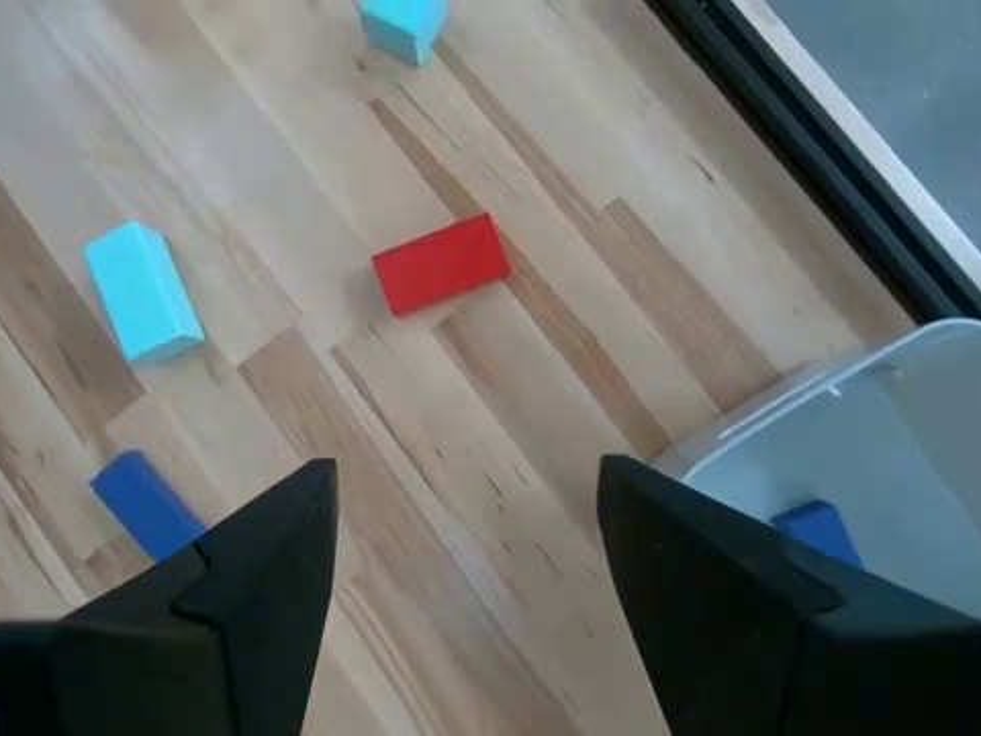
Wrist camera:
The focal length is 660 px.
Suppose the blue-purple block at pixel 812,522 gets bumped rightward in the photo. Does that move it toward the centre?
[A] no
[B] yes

[A]

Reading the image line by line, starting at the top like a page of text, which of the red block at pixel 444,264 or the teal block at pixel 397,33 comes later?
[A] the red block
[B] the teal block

[A]

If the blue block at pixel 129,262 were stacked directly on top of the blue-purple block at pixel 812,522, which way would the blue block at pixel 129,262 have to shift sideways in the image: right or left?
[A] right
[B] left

[A]

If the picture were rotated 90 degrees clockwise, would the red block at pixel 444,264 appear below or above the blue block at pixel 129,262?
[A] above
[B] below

[B]

